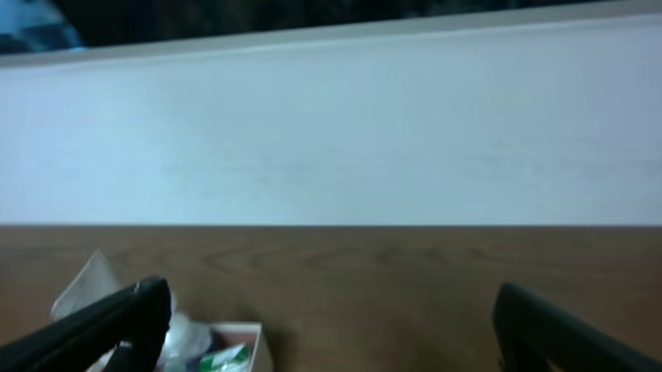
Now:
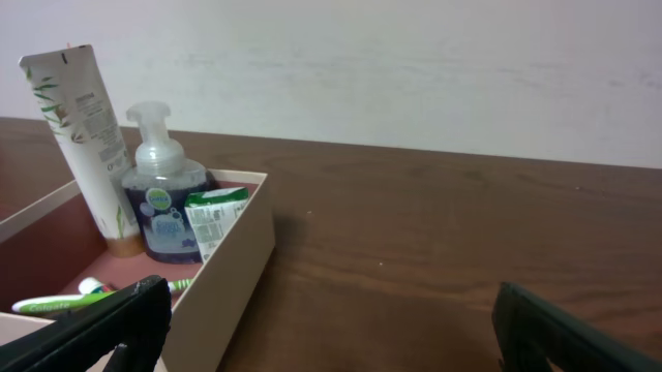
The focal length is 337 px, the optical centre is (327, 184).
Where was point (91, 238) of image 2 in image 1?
out of view
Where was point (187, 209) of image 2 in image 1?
out of view
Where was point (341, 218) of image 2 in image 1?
[326, 325]
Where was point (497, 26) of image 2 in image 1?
[440, 135]
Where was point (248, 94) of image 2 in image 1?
[230, 192]
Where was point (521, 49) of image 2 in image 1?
[463, 151]
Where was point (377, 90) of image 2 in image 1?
[344, 185]
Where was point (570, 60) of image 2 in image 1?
[503, 158]
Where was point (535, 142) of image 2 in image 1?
[484, 217]
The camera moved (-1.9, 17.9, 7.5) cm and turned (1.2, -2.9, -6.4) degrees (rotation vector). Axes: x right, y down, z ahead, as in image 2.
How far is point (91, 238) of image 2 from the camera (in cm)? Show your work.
In image 1: out of view, so can't triangulate
Depth ~ 35.4 cm
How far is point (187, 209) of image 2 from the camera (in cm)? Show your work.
In image 1: out of view, so can't triangulate
Depth ~ 29.3 cm
